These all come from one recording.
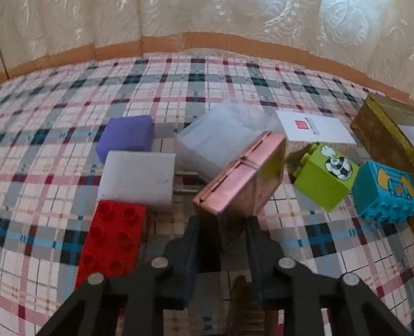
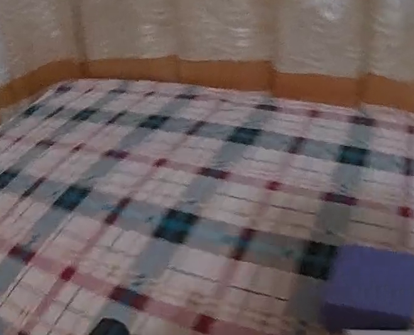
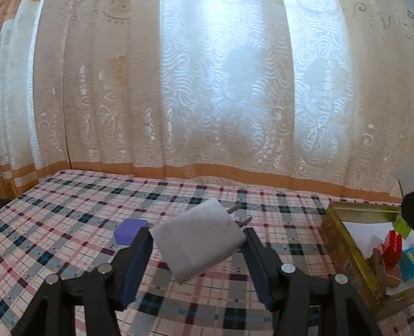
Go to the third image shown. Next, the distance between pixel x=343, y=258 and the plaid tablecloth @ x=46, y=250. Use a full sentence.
The real-world distance between pixel x=343, y=258 and the plaid tablecloth @ x=46, y=250 is approximately 40.5 cm.

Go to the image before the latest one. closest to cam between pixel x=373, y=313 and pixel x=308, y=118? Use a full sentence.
Measured from the camera, the closer of pixel x=373, y=313 and pixel x=308, y=118 is pixel x=373, y=313.

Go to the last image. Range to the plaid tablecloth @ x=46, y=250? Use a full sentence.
Measured from the camera, the plaid tablecloth @ x=46, y=250 is 17.9 cm away.

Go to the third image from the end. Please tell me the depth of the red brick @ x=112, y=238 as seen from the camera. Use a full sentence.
The range from the camera to the red brick @ x=112, y=238 is 10.1 cm.

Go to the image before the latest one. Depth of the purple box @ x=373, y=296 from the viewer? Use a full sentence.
The purple box @ x=373, y=296 lies at roughly 13.8 cm from the camera.

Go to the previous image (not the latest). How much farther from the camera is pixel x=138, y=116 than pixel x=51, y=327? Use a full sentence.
The range offset of pixel x=138, y=116 beyond pixel x=51, y=327 is 17.9 cm.

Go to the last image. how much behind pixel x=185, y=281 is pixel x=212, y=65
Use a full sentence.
The additional distance from the camera to pixel x=212, y=65, beyond pixel x=185, y=281, is 27.8 cm.

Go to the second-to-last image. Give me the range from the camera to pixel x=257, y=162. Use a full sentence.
From where the picture was taken, pixel x=257, y=162 is about 26.5 cm away.

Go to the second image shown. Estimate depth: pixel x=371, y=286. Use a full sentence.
Measured from the camera, pixel x=371, y=286 is 14.3 cm away.

